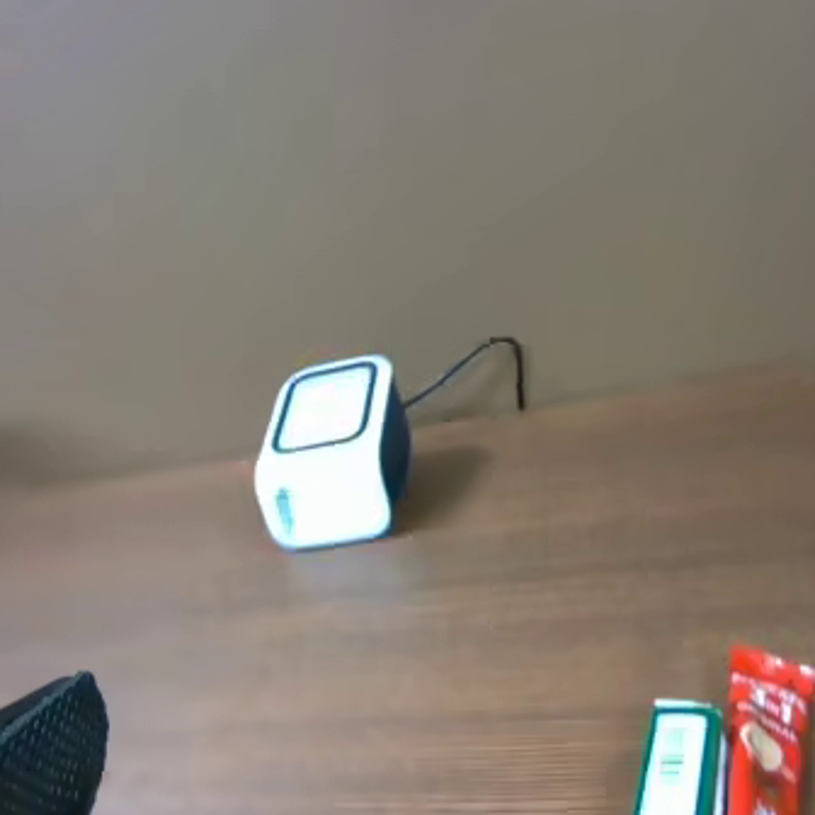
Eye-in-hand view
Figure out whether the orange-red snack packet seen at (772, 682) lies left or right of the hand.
right

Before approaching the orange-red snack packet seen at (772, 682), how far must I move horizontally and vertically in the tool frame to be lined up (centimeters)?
right: 11.5 centimeters, down: 15.3 centimeters

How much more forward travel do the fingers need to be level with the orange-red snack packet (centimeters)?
around 17.4 centimeters

